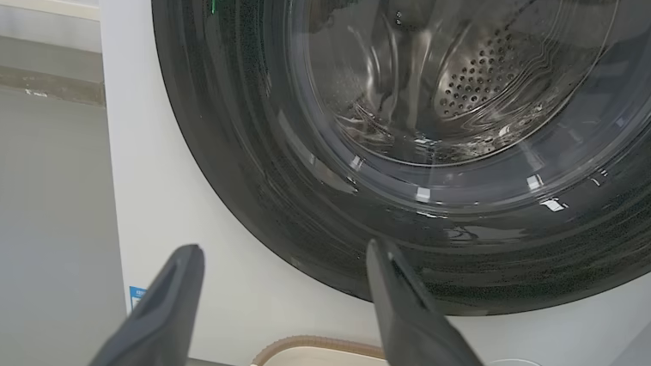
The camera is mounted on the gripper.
Is distance camera to the door at column 229, row 94 smaller than 200mm?
Options: Yes | No
No
depth from camera for the spot at pixel column 115, row 89
Options: 330mm | 192mm
330mm
Length of the straight line joining the door at column 229, row 94 and the spot at pixel column 448, row 257?
Options: 1093mm | 380mm | 645mm | 224mm
224mm
Which has more distance from the camera: the spot at pixel column 301, row 283 or the spot at pixel column 305, row 265?
Options: the spot at pixel column 301, row 283 | the spot at pixel column 305, row 265
the spot at pixel column 301, row 283
In three-dimensional space, how far apart are the spot at pixel column 305, row 265 and the spot at pixel column 389, row 112?
Options: 151mm | 84mm | 46mm
151mm
